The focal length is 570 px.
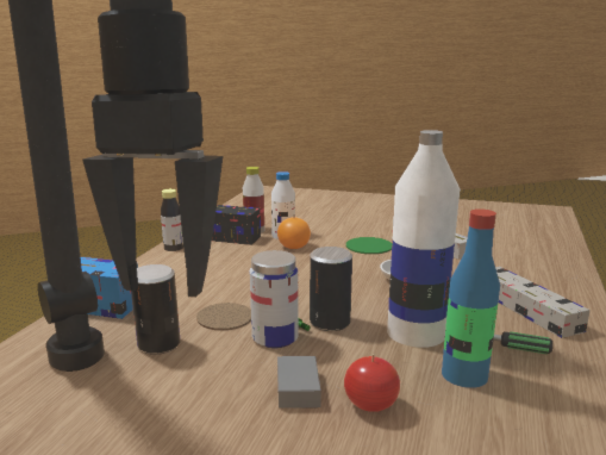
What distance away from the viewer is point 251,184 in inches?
52.32

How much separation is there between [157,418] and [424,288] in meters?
0.409

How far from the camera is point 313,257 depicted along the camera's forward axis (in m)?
0.882

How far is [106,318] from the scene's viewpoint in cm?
94.0

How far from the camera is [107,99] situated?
1.407 feet

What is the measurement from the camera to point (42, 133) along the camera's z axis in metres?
0.671

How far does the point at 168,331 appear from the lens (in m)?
0.825

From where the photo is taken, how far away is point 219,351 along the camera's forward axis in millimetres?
841

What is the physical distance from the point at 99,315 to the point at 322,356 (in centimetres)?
39.4

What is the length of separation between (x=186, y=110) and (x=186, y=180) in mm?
55

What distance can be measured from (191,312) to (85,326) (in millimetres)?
208

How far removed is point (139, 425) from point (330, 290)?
348 mm

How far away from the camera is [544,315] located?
0.917 meters

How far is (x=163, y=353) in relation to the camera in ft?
2.731

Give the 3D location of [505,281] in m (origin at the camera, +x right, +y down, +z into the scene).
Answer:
(0.341, 0.093, 0.998)

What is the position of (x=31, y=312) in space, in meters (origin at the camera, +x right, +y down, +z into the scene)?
(-1.286, 0.404, 2.599)

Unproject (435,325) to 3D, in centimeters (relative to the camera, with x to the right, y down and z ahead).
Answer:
(19.3, 14.6, 85.5)

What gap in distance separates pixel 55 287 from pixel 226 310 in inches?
11.86
